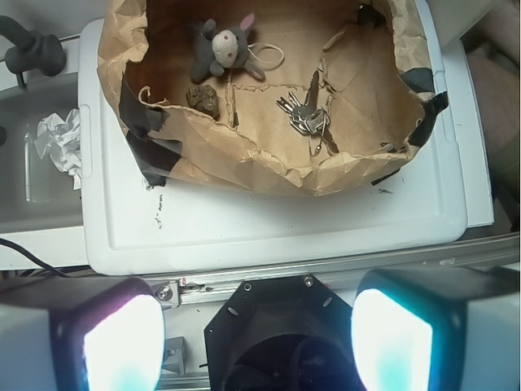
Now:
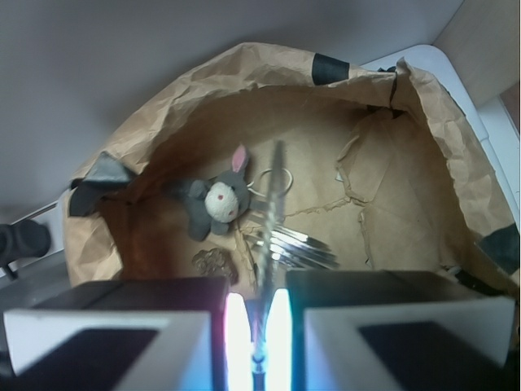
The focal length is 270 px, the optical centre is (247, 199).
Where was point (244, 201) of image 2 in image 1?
[242, 55]
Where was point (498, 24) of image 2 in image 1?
out of view
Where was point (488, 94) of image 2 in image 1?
[451, 35]
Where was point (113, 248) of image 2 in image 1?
[144, 12]
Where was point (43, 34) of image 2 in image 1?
out of view
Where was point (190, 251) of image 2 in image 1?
[186, 87]
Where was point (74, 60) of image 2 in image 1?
out of view
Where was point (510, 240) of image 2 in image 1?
[423, 75]
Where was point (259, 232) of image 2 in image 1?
[246, 90]
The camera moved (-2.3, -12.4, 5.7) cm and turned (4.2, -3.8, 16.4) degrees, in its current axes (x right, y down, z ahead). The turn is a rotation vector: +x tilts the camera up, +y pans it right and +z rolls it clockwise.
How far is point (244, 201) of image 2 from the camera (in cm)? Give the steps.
Same point in image 1: (242, 55)
Lens distortion: small
Corrected for the turn = (242, 55) rotated by (-4.2, 3.8, -16.4) degrees = (223, 84)
Shift in y = 84 - 201 = -117 px
Pixels from centre = 84 - 199 = -115 px
Depth = (focal length * move down - pixels from centre * move ahead) / shift = (270 * (-12.4) - (-115) * 5.7) / (-117) = (-3348 - (-655.5)) / (-117) = -2692.5 / (-117) = 23.0 cm
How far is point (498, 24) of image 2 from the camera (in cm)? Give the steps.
Same point in image 1: out of view, so can't triangulate
Depth by eye: about 16.0 cm
